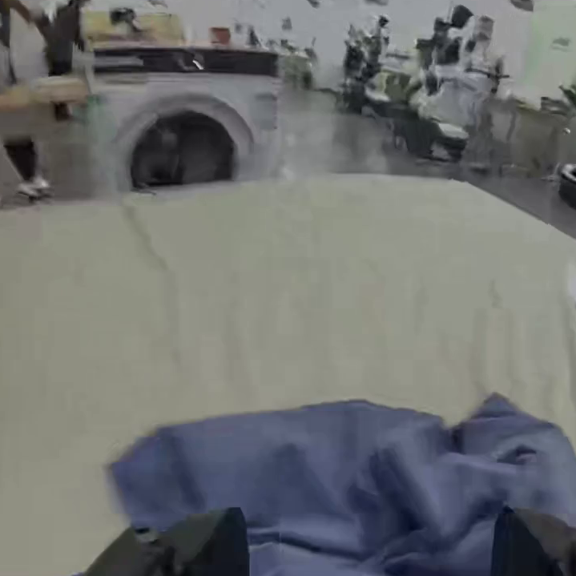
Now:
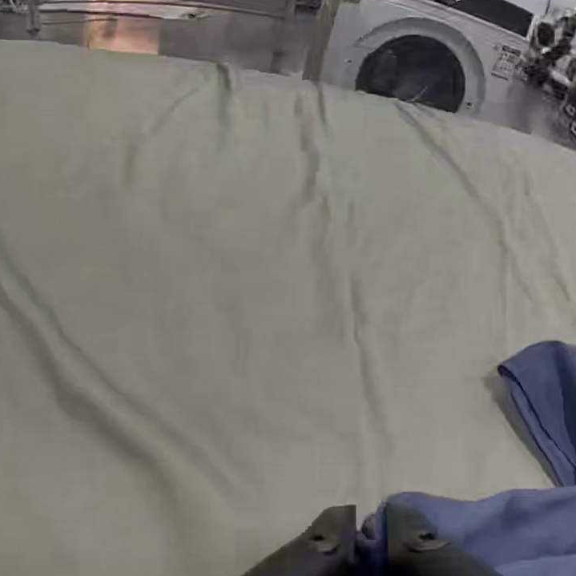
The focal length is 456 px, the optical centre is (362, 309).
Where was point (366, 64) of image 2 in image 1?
[139, 155]
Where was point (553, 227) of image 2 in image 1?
[251, 278]
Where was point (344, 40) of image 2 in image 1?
[103, 141]
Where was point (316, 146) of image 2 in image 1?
[14, 280]
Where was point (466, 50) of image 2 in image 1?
[224, 110]
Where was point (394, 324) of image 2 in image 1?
[30, 443]
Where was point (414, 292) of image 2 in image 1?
[56, 406]
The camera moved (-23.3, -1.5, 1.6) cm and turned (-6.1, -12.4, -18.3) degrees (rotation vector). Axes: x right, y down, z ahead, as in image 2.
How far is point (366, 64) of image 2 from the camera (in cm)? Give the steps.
In image 1: (139, 155)
Lens distortion: too large to triangulate
Estimated depth ≈ 123.6 cm
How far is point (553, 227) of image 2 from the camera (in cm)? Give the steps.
In image 1: (251, 278)
Lens distortion: too large to triangulate
Estimated depth ≈ 54.5 cm
